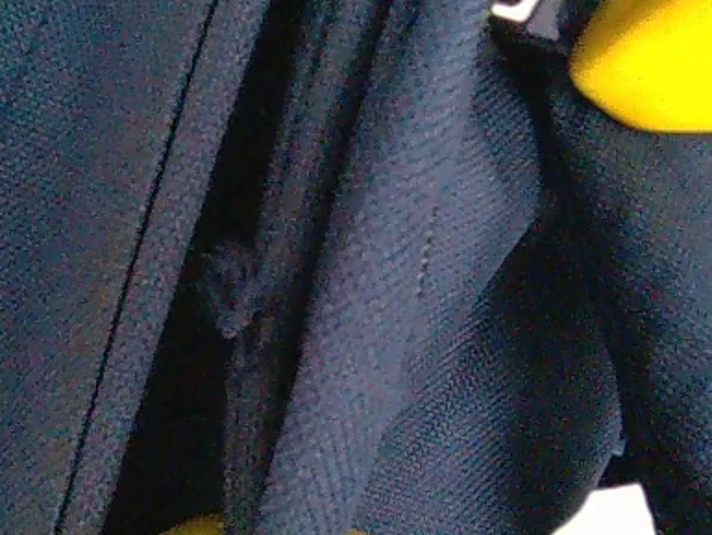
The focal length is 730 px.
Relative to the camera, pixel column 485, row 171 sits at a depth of 9.9cm.
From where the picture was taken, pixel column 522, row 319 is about 11.2cm away.
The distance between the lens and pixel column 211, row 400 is 8.9cm.
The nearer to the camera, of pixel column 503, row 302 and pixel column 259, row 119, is pixel column 259, row 119.
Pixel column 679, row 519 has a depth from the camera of 10.0cm.
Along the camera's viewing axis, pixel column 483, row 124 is 10.0cm out.
